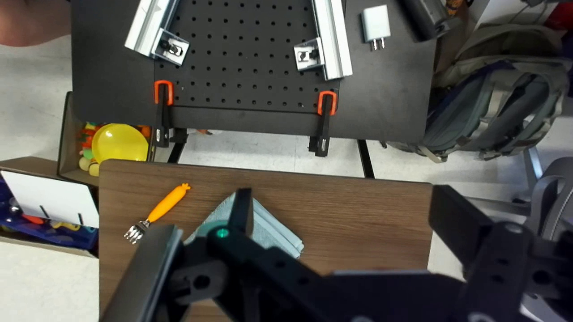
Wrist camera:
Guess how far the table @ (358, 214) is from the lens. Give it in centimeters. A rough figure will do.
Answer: Depth: 62 centimeters.
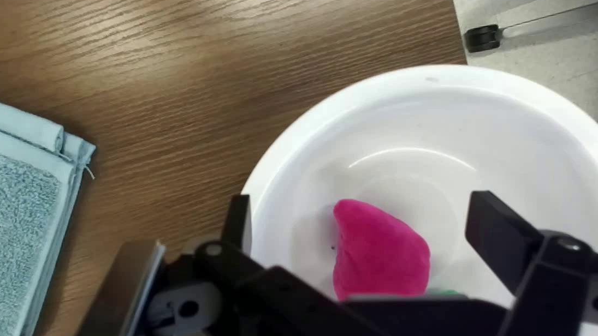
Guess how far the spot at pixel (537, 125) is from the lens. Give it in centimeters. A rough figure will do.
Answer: Depth: 19 centimeters.
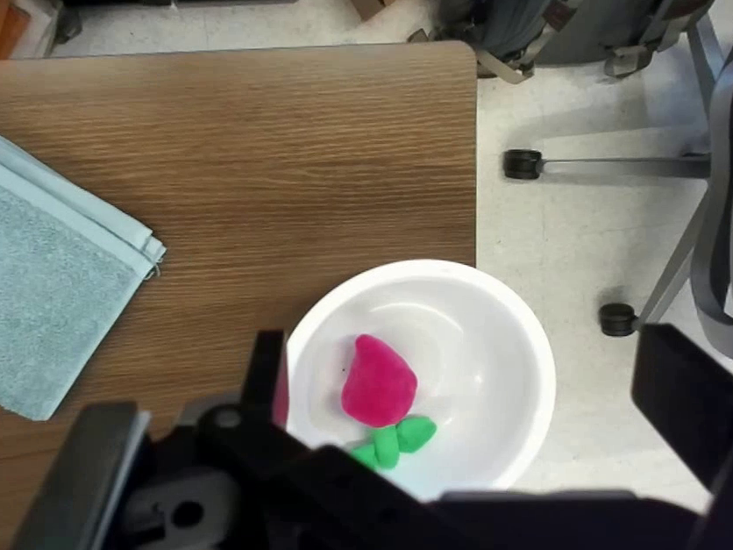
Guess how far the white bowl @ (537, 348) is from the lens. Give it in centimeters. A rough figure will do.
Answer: Depth: 46 centimeters.
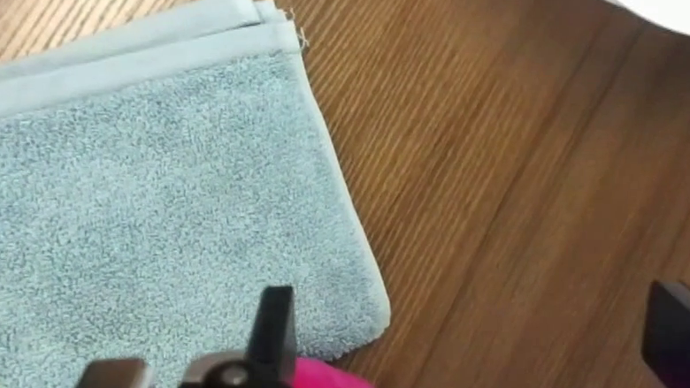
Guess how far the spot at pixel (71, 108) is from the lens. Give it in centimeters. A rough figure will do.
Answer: Depth: 27 centimeters.
